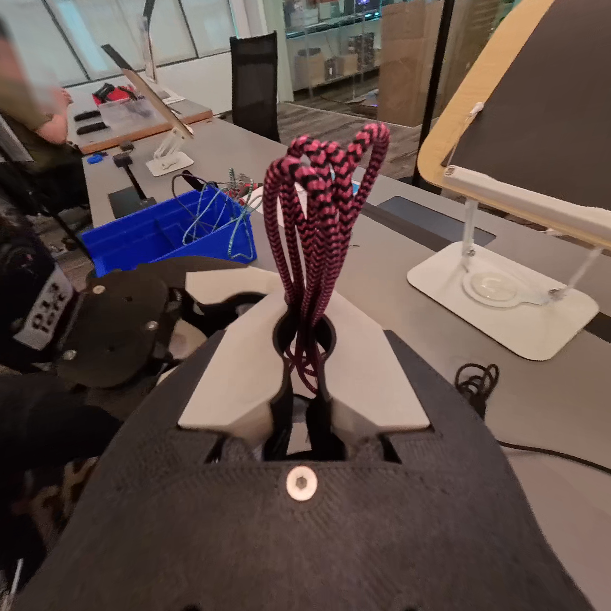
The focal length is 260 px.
The distance from the camera to point (x=380, y=261) exceeds that to point (x=441, y=519) by 0.5 meters.
The estimated depth of the blue bin at (x=158, y=228) from the camera is 0.6 meters.
The 3D distance between point (x=441, y=519) and the blue bin at (x=158, y=228) comes to 0.7 meters.
